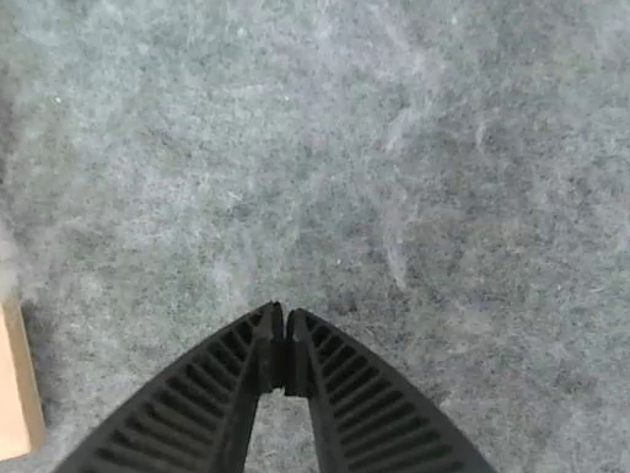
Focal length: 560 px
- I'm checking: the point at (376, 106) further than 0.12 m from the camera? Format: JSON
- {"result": true}
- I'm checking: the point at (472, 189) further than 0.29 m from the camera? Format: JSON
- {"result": false}
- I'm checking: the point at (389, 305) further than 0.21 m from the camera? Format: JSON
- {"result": false}
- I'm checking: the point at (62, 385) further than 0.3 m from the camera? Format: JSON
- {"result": false}
